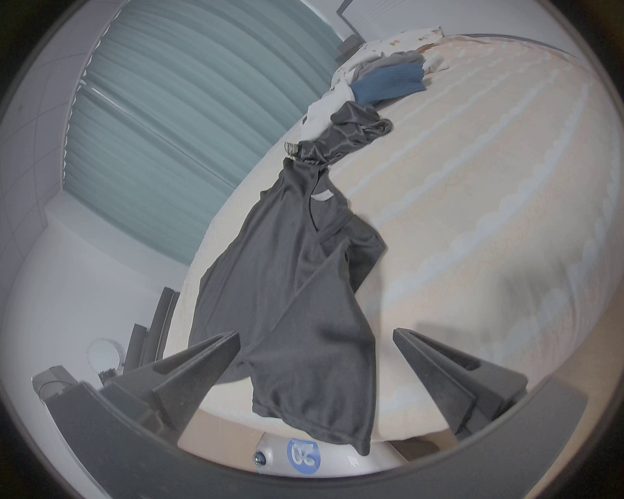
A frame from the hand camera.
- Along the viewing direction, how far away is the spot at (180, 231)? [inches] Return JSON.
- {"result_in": 73.5}
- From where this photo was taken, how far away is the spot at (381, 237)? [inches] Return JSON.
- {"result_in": 6.4}
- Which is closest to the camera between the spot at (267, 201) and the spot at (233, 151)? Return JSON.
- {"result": "spot at (267, 201)"}
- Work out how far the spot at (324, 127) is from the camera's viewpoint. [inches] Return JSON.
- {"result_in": 12.5}
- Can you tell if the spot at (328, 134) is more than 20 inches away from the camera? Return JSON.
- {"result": false}
